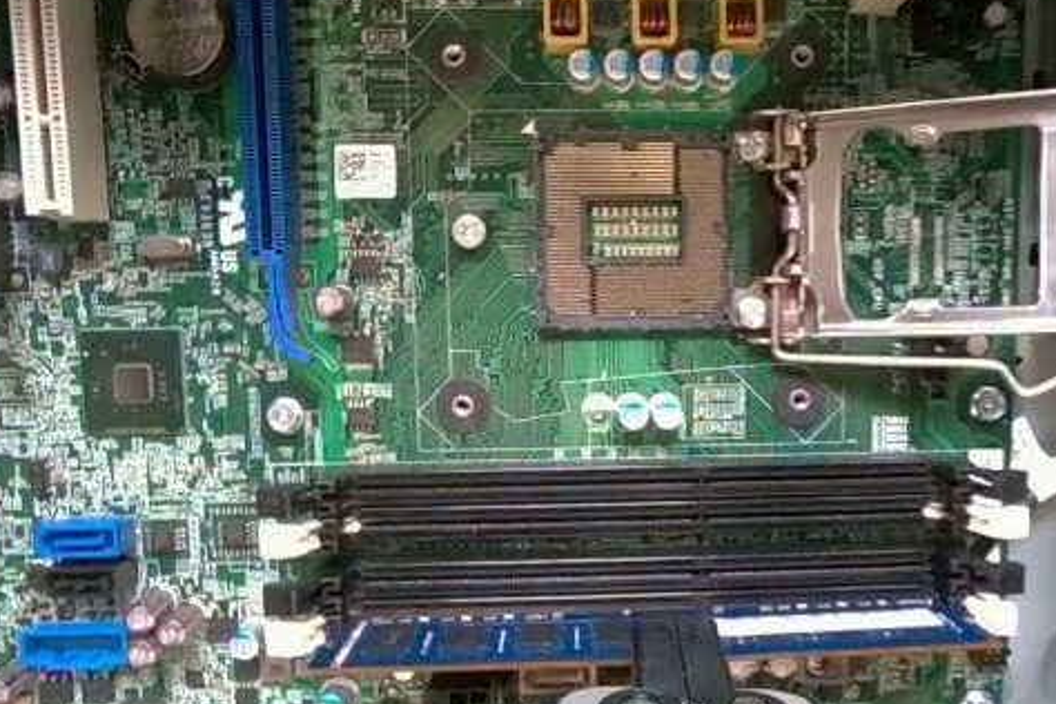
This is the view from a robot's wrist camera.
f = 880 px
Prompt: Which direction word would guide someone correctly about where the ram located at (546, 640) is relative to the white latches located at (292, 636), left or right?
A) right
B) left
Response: A) right

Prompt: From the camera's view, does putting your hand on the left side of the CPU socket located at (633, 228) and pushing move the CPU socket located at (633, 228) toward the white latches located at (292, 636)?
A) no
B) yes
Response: A) no

